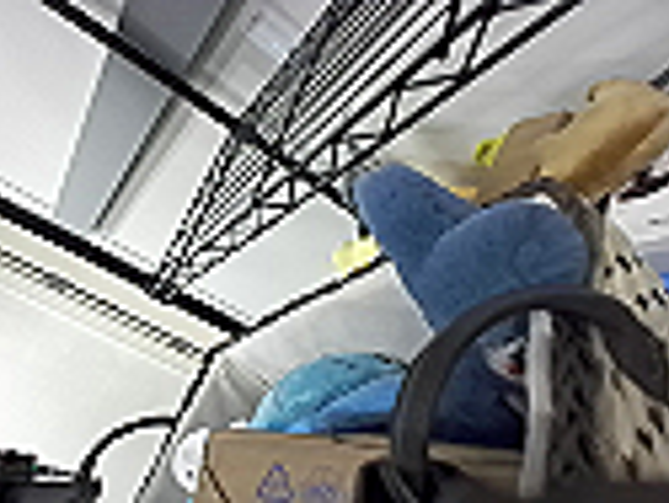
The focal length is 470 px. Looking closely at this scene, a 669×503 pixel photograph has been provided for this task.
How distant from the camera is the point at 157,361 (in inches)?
114.08

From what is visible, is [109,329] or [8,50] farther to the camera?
[109,329]

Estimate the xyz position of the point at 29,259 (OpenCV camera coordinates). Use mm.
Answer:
(-1688, 45, 2539)

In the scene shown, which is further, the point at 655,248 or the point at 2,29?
the point at 2,29

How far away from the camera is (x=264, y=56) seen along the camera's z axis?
2.482ft

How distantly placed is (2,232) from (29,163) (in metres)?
1.555

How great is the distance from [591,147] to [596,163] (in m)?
0.018

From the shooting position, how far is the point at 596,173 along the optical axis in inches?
19.28

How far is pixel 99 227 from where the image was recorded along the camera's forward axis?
1479 millimetres

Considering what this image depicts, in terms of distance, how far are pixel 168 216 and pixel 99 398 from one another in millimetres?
1912

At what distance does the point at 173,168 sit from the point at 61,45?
33.6 cm

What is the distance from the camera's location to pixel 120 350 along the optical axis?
9.174ft

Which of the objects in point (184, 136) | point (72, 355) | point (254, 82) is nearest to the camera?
point (254, 82)

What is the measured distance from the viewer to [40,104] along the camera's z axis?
99.8cm

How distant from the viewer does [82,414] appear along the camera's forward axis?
2.631m

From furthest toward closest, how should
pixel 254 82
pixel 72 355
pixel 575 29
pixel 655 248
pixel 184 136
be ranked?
pixel 72 355, pixel 184 136, pixel 254 82, pixel 575 29, pixel 655 248

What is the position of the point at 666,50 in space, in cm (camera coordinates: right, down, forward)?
(39.2, -23.7, 56.0)

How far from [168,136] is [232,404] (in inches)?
29.16

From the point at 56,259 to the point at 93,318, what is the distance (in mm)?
395

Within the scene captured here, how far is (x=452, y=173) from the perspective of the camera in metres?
0.846

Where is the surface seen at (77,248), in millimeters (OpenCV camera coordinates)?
(-371, -4, 665)

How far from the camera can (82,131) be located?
40.01 inches

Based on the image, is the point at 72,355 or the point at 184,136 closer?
the point at 184,136
